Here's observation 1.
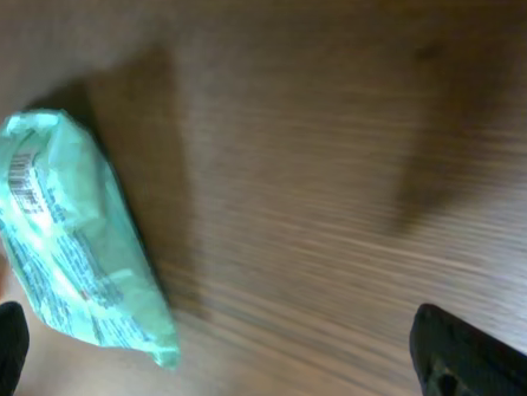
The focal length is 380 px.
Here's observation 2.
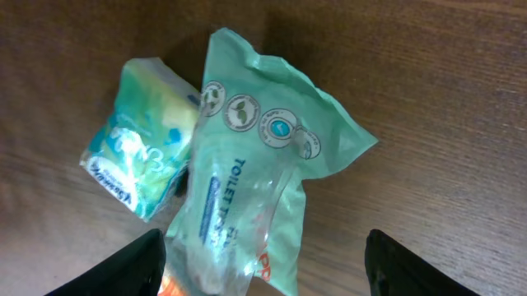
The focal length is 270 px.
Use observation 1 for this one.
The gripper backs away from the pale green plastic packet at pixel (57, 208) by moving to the right.
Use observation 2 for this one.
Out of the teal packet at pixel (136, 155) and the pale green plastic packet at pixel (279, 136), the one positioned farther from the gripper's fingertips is the teal packet.
